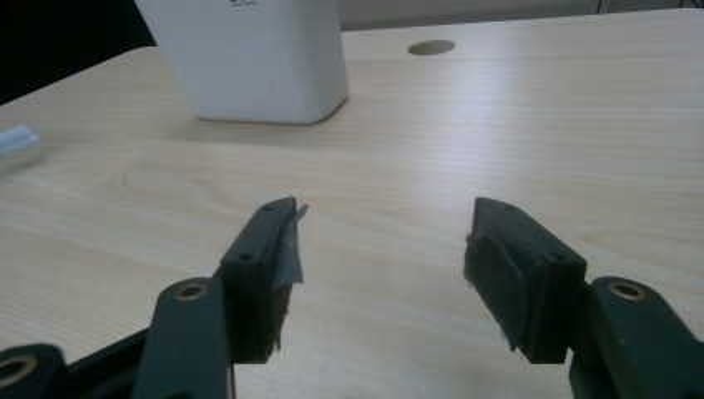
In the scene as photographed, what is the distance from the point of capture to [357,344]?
14.0cm

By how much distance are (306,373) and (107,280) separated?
0.127 m

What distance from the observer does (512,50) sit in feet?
1.120

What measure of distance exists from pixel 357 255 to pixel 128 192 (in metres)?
0.183

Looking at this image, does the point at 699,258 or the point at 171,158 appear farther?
the point at 171,158

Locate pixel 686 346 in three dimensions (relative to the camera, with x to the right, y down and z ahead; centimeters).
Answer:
(5.0, 2.2, 5.4)

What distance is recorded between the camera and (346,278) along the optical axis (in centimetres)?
16.6

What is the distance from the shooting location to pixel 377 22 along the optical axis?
1528mm

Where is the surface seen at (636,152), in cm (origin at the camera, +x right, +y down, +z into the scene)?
(15.9, -2.6, 20.0)

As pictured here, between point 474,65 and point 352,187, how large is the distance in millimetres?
194

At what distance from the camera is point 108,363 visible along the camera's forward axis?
0.198 ft

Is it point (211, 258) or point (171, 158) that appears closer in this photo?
point (211, 258)

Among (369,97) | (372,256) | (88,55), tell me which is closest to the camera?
(372,256)

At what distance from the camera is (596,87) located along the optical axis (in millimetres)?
263

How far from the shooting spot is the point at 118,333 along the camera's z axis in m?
0.162

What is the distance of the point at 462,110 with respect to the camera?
0.268 m

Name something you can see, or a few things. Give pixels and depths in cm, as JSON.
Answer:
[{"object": "toothbrush", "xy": [17, 140], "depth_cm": 33.0}]

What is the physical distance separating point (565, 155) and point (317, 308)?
0.538 feet
